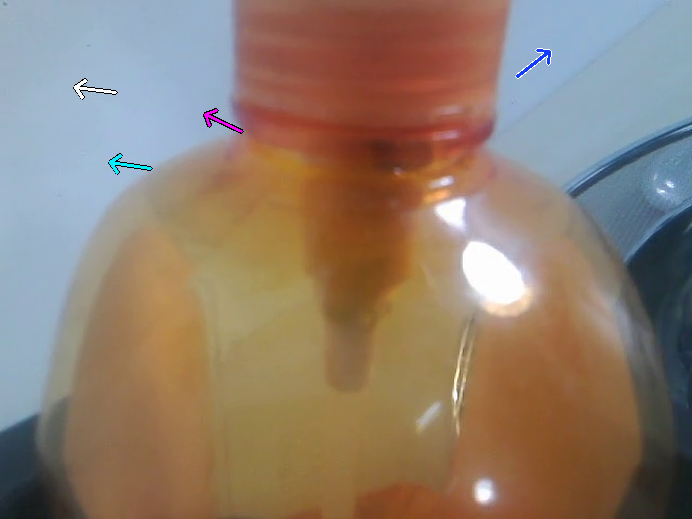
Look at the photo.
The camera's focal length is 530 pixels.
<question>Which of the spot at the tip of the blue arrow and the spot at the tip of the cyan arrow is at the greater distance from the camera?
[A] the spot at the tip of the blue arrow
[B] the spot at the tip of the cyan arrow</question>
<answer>[A]</answer>
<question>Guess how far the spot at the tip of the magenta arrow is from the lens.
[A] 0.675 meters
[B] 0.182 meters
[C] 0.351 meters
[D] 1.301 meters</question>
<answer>[C]</answer>
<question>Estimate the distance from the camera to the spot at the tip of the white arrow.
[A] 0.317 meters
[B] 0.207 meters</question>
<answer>[A]</answer>
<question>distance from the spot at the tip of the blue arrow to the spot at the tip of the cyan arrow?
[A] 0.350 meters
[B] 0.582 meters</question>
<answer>[A]</answer>
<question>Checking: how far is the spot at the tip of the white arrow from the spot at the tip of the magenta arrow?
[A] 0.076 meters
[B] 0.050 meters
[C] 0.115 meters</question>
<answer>[A]</answer>
